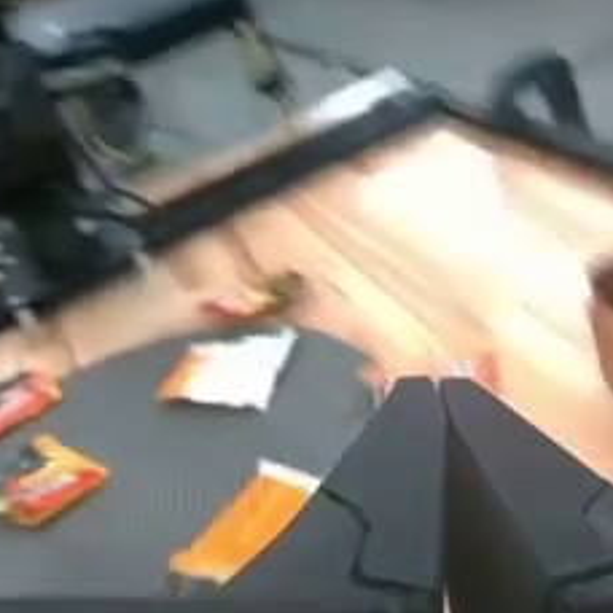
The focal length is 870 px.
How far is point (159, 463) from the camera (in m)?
0.490
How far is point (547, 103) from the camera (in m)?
0.758
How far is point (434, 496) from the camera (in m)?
0.073
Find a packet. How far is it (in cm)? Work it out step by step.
Location: (264, 506)
Endpoints: (195, 580), (293, 470)
Size in pixels = sqrt((293 - 195)^2 + (580 - 470)^2) = 147 px
True size ≈ 7.3 cm
Distance = focal length * true size / size in pixels = 870 * 7.3 / 147 = 43.2 cm
